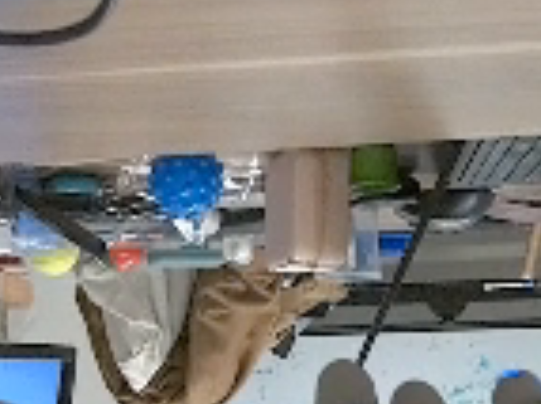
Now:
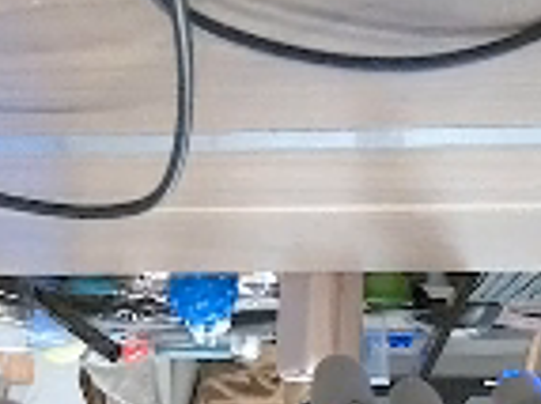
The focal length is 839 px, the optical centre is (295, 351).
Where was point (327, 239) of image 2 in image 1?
[305, 103]
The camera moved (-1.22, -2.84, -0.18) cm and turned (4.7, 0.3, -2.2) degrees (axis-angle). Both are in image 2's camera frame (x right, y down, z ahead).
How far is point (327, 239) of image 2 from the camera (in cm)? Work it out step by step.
In image 1: (305, 103)
Lens distortion: small, but non-square pixels can throw off triangulation
Depth: about 46.5 cm
